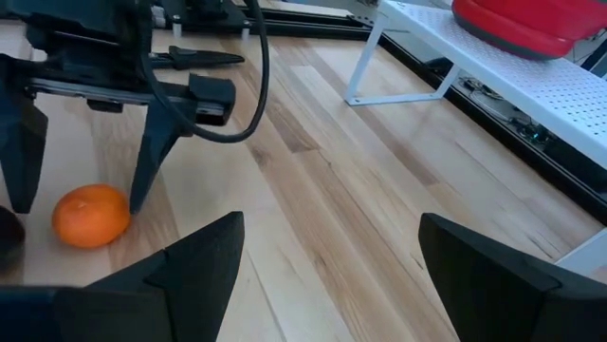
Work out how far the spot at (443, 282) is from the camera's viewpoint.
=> 9.1 cm
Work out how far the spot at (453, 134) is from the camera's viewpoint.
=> 46.5 cm
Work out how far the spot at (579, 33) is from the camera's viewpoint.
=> 31.2 cm
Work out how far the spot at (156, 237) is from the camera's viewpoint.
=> 22.3 cm
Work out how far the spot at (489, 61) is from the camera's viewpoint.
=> 29.2 cm
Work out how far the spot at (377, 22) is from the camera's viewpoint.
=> 36.7 cm
